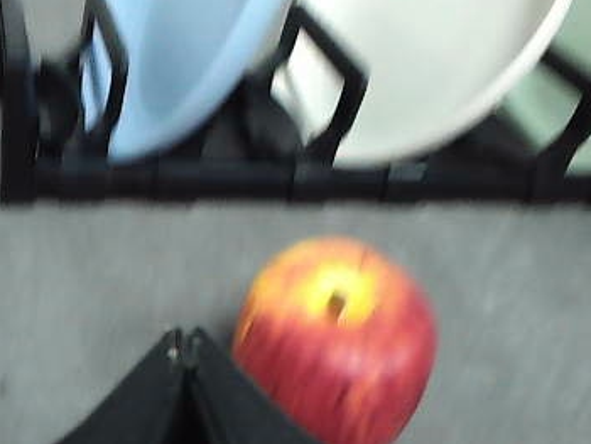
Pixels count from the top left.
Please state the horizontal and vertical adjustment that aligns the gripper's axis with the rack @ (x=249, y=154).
Right 0.037 m; down 0.064 m
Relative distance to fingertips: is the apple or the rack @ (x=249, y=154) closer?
The apple
